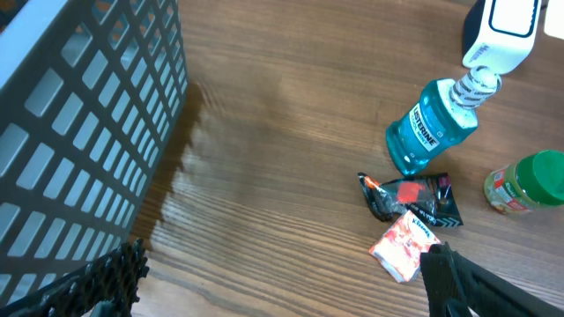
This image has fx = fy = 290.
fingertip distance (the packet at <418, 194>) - 13.2 in
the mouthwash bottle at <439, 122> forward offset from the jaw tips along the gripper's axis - 9.0 in
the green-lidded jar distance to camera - 13.7 in
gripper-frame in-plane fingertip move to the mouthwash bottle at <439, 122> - 6.8 in right / 1.2 in down
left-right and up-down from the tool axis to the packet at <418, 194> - 7.1 in right / 5.3 in down
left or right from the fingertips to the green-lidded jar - right
